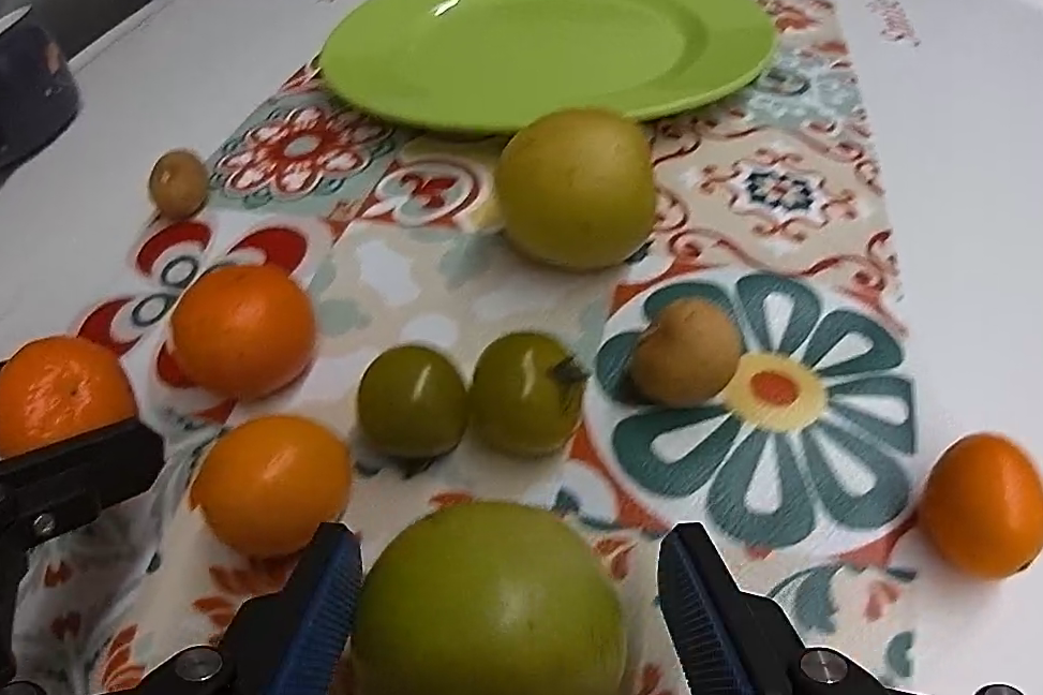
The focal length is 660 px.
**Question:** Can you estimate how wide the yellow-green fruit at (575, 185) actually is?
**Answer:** 1.8 inches.

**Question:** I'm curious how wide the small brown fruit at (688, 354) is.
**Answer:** 0.9 inches.

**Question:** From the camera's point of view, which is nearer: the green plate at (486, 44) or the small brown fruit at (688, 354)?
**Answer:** The small brown fruit.

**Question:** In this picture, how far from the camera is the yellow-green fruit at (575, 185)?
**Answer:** 6.8 inches.

